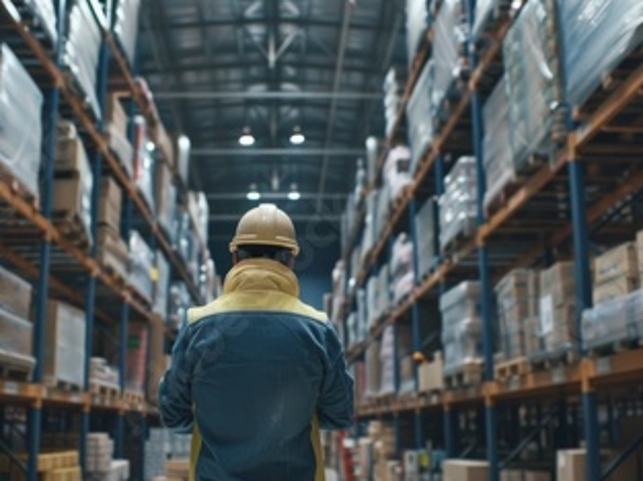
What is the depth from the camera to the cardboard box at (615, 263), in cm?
470.3
